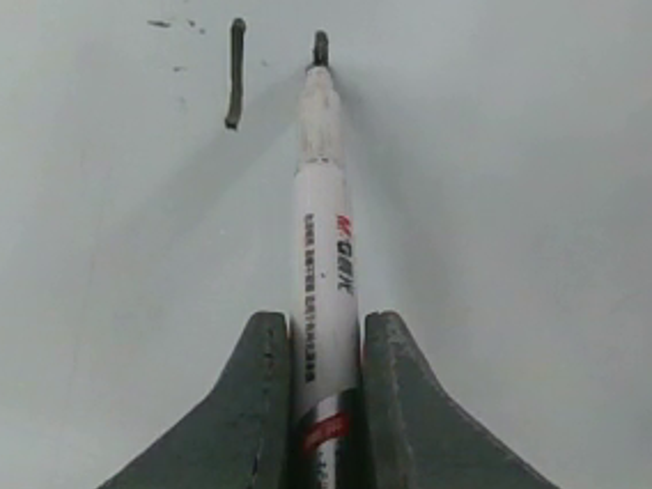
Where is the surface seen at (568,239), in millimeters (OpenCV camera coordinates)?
(50, -1, 205)

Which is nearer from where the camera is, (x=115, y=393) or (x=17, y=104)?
(x=17, y=104)

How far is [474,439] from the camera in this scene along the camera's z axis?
0.092 meters

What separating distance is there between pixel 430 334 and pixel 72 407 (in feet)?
0.286

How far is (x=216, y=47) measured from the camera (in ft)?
0.603

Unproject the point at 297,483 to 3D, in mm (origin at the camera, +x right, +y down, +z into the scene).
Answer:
(-3, 21, 90)

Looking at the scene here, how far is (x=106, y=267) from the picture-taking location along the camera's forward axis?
214 millimetres

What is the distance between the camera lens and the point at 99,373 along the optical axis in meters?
0.230

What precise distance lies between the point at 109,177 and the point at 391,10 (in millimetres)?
67

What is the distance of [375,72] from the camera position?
18.5 cm

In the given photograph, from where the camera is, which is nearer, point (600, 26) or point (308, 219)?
point (308, 219)

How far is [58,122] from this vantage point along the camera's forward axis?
0.639 ft

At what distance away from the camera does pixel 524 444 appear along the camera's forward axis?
0.237 meters

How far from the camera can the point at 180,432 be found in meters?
0.095

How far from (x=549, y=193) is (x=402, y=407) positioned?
4.32 inches

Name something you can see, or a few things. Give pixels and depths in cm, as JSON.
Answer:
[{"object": "white marker", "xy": [322, 239], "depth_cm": 14.5}]

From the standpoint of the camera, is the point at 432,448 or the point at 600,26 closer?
the point at 432,448

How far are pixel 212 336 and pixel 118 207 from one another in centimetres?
3.7
